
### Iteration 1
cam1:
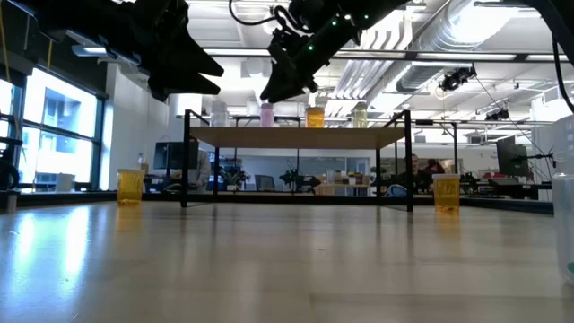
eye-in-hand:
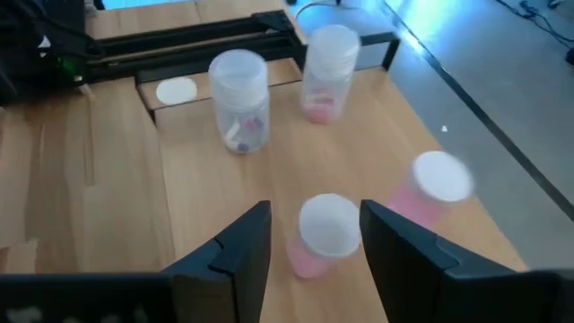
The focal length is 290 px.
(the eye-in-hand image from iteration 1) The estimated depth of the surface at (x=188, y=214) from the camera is 17 centimeters.

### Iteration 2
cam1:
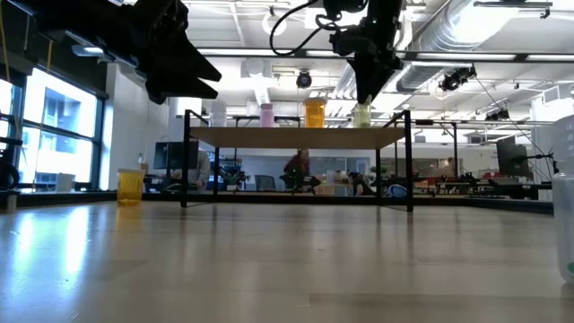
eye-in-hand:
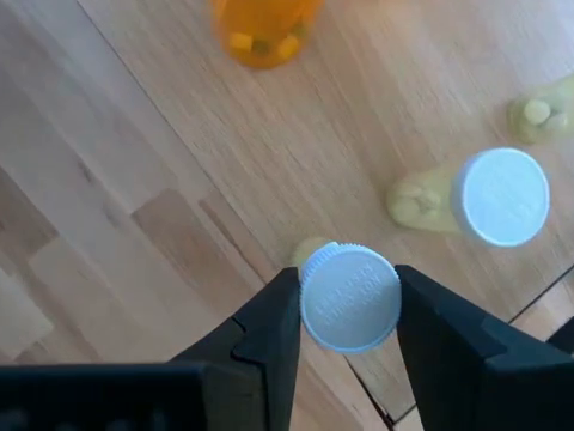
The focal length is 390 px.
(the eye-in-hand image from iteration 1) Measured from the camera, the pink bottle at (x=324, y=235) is 11 centimeters away.
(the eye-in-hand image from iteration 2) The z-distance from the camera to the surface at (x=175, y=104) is 15 centimeters.

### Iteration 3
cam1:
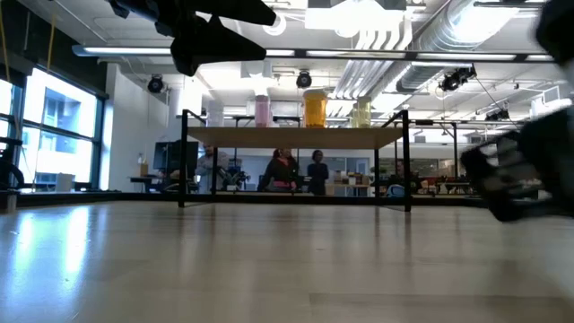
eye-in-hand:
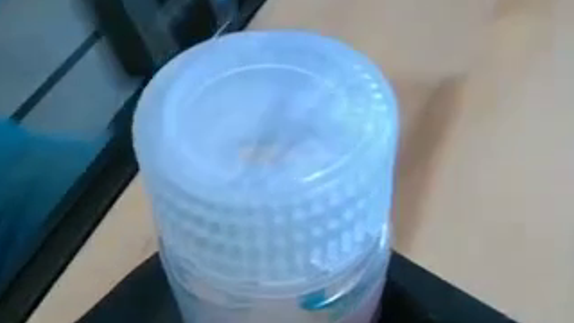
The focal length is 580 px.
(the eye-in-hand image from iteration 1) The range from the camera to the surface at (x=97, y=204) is 32 centimeters.
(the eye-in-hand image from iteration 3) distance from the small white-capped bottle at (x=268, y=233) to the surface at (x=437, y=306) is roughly 3 centimeters
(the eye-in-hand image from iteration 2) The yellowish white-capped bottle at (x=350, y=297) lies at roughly 9 centimeters from the camera.
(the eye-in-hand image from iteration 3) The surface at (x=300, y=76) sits 7 centimeters from the camera.
